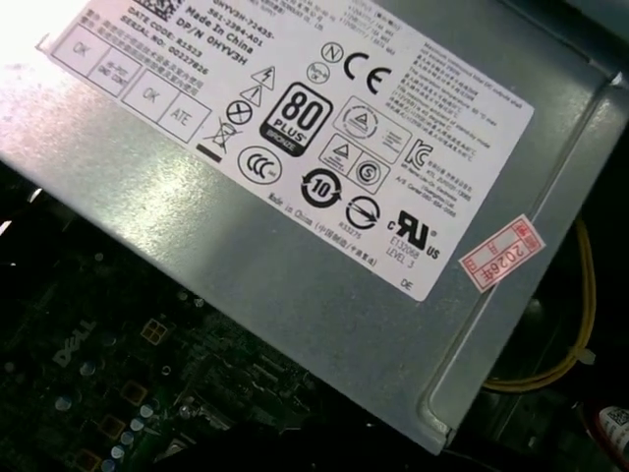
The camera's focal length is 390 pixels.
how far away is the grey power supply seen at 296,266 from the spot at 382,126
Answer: around 29 millimetres
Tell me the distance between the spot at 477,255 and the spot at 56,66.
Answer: around 80 millimetres
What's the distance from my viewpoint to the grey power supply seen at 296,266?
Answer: around 65 millimetres
